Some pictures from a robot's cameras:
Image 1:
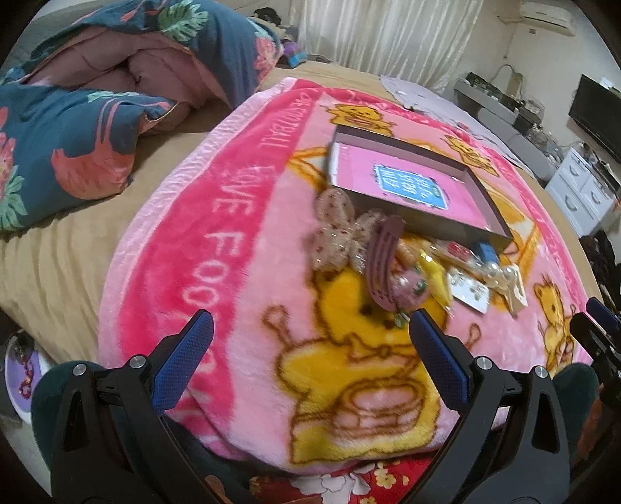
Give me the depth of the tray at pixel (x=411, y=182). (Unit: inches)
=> It's roughly 14.4 in from the lens.
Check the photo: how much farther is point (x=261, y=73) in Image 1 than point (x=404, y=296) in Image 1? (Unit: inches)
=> Estimated 10.0 in.
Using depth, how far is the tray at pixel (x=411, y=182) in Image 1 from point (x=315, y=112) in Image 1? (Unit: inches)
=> Around 12.4 in, point to point.
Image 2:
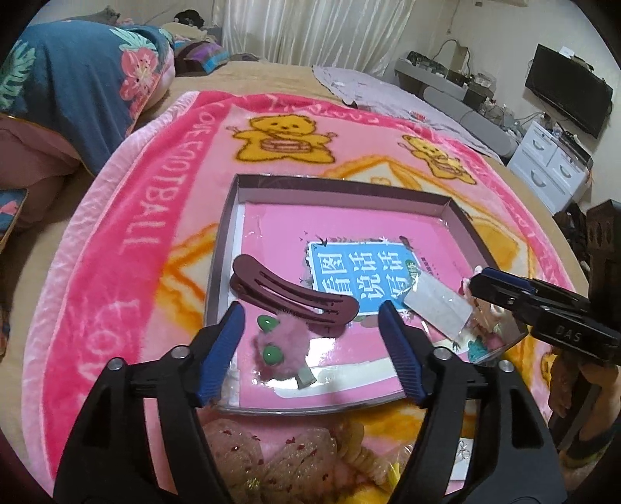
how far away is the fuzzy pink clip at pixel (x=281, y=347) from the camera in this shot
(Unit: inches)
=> Looks like 5.5 in.
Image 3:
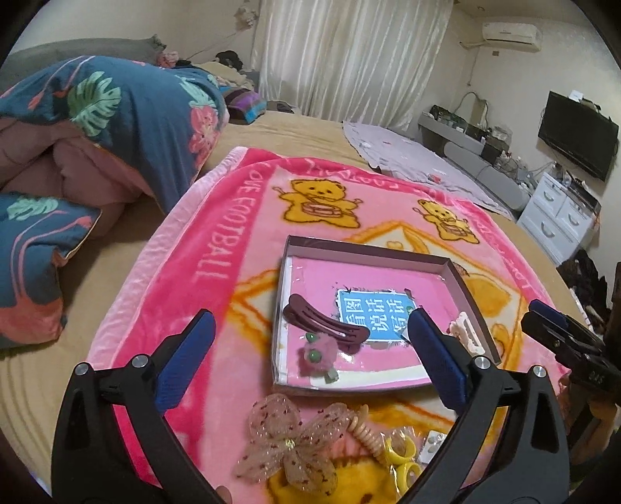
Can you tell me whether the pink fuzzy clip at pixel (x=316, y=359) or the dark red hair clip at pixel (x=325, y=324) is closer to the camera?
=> The pink fuzzy clip is nearer the lens.
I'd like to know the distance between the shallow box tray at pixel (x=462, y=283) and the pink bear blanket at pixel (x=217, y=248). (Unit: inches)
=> Around 16.2 in, point to point.
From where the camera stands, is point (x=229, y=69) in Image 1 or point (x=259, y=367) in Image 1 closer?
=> I'd say point (x=259, y=367) in Image 1.
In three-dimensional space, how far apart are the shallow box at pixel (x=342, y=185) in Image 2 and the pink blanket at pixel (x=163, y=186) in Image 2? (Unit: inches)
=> About 9.1 in, straight-line.
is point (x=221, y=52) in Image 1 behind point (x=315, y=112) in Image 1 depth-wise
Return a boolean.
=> False
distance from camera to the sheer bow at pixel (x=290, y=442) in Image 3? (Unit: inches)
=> 6.0 in, roughly.
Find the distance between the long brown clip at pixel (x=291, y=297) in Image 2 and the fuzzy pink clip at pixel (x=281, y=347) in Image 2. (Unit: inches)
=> 2.1 in or so.
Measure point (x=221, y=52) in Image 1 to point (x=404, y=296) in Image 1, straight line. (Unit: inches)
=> It's about 19.5 in.
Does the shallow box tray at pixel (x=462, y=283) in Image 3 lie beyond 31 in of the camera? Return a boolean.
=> False
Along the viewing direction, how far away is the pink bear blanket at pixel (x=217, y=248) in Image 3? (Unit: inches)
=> The camera is 14.1 in from the pink bear blanket at pixel (x=217, y=248) in Image 3.
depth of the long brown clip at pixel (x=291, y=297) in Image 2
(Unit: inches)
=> Its depth is about 7.4 in.
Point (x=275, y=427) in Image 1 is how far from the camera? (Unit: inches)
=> I'd say 5.8 in.
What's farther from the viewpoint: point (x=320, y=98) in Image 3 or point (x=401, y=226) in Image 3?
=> point (x=320, y=98) in Image 3
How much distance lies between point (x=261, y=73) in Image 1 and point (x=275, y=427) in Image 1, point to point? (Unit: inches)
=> I get 25.2 in.
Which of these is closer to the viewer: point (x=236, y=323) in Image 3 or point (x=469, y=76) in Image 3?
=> Closer: point (x=236, y=323) in Image 3
